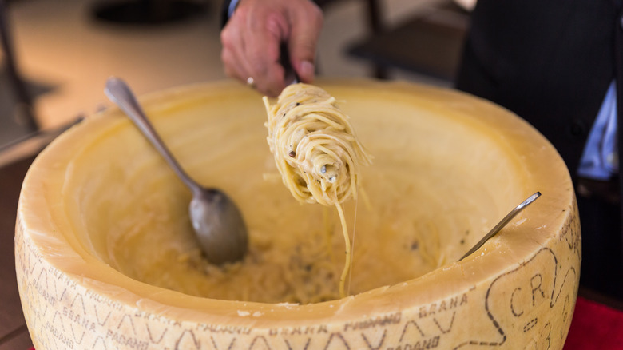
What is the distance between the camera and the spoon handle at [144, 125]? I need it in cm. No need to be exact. Approx. 70 cm.
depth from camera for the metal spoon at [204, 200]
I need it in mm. Approx. 710 mm.
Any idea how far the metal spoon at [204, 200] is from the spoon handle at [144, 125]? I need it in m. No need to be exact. Approx. 0.07 m.
